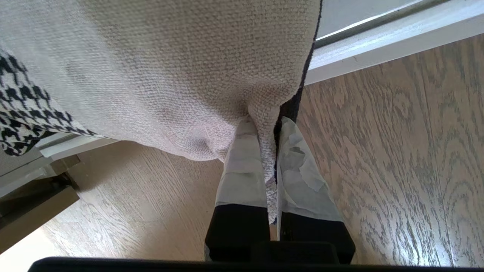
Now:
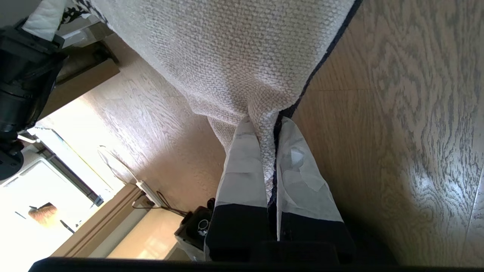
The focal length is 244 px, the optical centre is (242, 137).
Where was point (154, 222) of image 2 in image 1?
out of view
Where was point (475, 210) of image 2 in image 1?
out of view
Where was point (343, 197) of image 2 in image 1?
out of view
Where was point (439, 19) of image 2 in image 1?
[379, 163]
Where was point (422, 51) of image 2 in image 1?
[373, 186]
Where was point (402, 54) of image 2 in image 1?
[357, 188]
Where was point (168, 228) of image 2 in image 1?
out of view
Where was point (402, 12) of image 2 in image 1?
[349, 158]
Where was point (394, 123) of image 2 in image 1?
[366, 245]
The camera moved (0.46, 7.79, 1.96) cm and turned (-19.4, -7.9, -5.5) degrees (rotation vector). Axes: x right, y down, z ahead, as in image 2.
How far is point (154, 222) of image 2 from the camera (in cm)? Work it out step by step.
Same point in image 1: out of view, so can't triangulate
Depth ≈ 145.1 cm
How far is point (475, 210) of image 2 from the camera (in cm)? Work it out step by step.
Same point in image 1: out of view, so can't triangulate
Depth ≈ 37.5 cm
